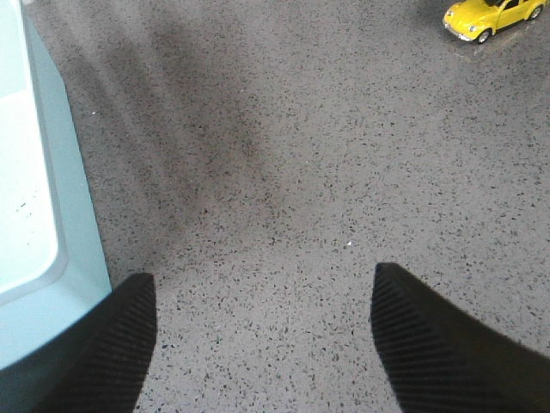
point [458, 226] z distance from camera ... 12.8 in
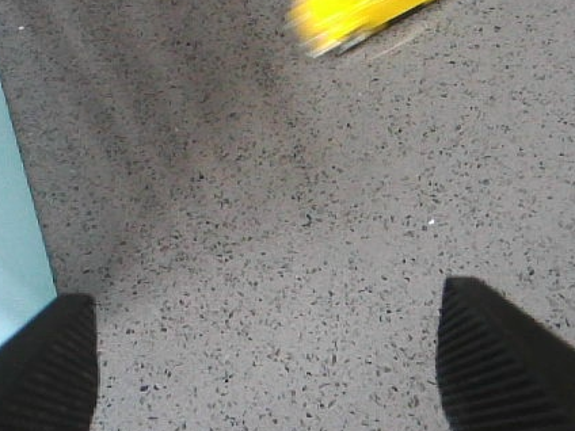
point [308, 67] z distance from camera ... 14.9 in
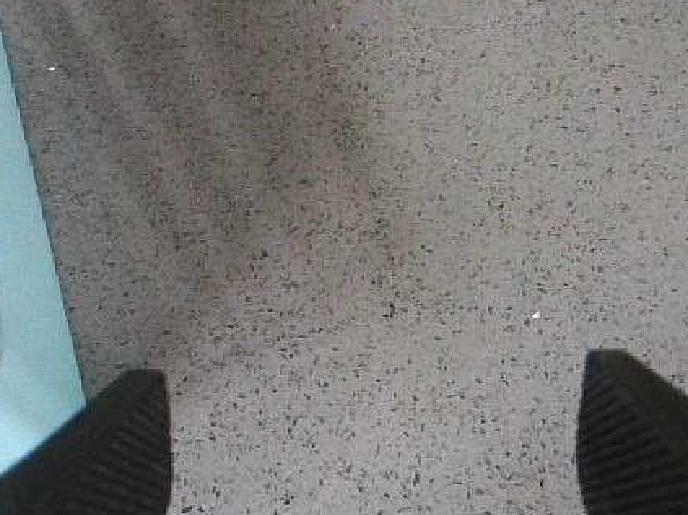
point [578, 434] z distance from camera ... 4.5 in
